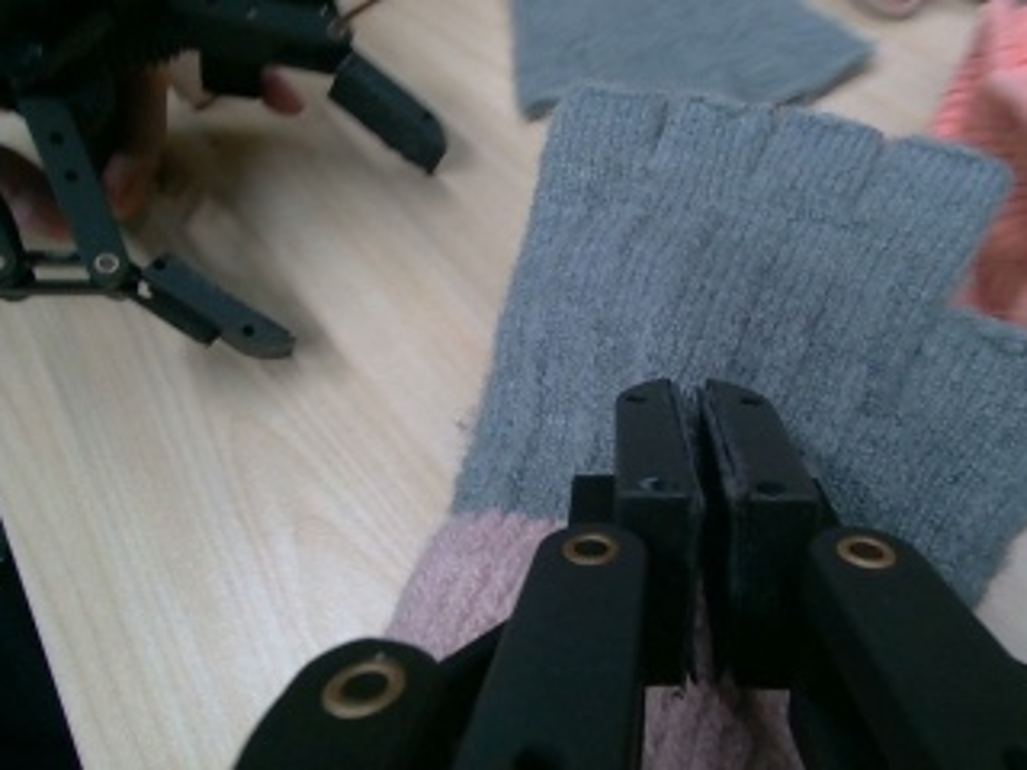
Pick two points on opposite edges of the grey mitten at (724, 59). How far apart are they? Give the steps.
True size ~ 12.3 cm
Edges: (515, 59), (864, 59)
Size in pixels = 864 - 515 = 349 px
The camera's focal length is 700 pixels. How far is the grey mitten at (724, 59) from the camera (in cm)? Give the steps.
Distance from the camera = focal length * true size / size in pixels = 700 * 12.3 / 349 = 24.7 cm
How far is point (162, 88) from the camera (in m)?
0.227
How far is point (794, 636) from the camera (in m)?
0.077
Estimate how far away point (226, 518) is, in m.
0.191
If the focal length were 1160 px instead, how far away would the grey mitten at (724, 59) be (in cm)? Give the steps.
Distance from the camera = focal length * true size / size in pixels = 1160 * 12.3 / 349 = 40.9 cm
